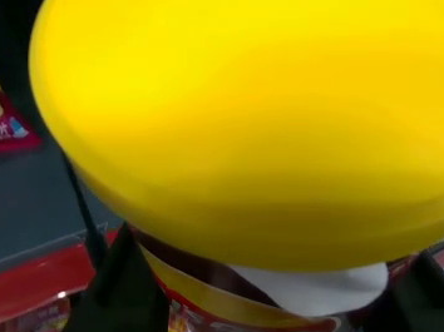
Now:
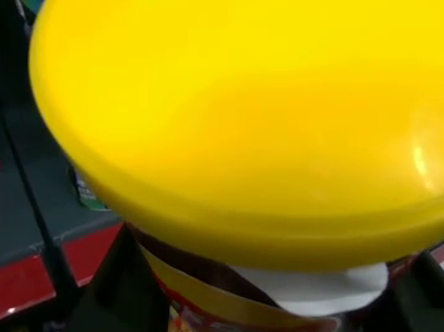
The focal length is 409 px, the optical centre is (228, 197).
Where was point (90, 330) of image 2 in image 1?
on the gripper
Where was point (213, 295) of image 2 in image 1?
on the gripper
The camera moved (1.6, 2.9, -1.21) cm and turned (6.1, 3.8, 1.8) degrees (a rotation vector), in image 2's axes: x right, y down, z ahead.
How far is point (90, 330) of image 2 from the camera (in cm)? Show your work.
In image 1: it moves with the camera, so can't triangulate
Depth by eye ≈ 7.4 cm
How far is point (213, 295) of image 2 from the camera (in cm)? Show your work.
In image 1: it moves with the camera, so can't triangulate
Depth by eye ≈ 6.4 cm
